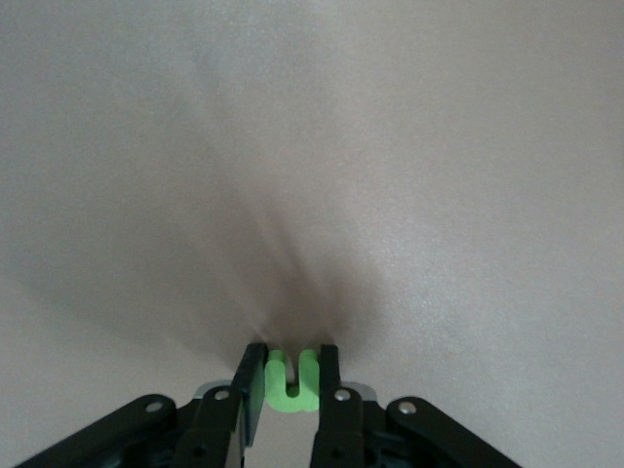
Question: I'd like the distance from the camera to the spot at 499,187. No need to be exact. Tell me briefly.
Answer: Roughly 0.15 meters from the viewpoint.

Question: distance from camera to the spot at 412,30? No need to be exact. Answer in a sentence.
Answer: It's about 0.13 meters away.

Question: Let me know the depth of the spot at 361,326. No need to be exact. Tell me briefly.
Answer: Somewhere near 0.16 meters.

